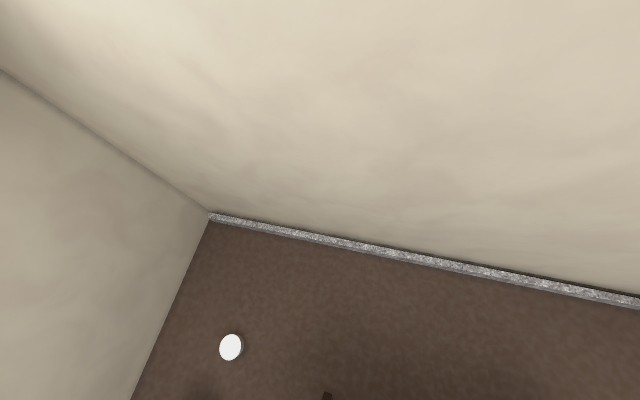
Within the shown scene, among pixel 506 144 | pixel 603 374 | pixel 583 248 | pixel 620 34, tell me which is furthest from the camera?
pixel 603 374

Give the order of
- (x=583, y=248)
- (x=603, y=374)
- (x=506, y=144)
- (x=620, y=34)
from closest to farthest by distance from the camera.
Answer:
(x=620, y=34)
(x=506, y=144)
(x=583, y=248)
(x=603, y=374)

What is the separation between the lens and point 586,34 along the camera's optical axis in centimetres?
40.4

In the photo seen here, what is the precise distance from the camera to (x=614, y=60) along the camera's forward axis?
429 millimetres

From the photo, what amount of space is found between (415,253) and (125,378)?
7.592 feet

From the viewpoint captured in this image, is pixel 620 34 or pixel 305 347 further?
pixel 305 347

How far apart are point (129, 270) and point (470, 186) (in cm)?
201.6

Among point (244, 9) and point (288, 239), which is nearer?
point (244, 9)

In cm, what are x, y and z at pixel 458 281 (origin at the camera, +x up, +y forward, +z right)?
(-61.9, 179.0, 105.1)

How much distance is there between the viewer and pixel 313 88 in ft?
2.12

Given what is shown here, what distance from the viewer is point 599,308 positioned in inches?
63.68

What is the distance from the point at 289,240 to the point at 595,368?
2.22 metres

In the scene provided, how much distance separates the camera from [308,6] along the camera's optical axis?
0.47 metres

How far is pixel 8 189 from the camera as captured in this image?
3.220 ft

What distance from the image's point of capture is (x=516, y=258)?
1480 mm

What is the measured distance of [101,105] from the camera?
983mm

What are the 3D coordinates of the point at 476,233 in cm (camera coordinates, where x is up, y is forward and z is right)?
(-18.1, 127.4, 84.6)

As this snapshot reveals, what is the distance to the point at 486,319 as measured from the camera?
167.0cm

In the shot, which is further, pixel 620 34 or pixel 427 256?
pixel 427 256

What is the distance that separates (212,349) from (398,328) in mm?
1410

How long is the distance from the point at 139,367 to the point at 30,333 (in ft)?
2.92

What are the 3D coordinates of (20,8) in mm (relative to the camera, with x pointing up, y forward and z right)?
(513, 632, -802)

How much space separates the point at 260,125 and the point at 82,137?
104.9 centimetres
